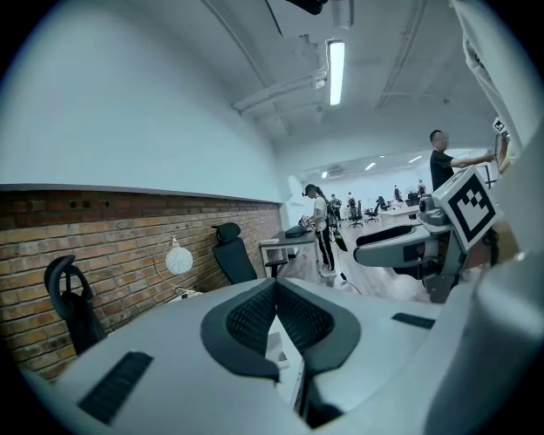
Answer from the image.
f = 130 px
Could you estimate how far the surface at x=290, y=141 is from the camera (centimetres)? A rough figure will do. I'd say 296 cm.
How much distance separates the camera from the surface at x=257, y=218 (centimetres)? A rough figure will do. The camera is 203 cm from the surface at x=257, y=218.
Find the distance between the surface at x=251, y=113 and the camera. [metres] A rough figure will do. The depth is 2.04 m.
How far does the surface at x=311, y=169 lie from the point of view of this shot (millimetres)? 2945 mm.
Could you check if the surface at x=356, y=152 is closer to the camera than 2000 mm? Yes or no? no
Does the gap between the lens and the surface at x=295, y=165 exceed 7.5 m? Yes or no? no
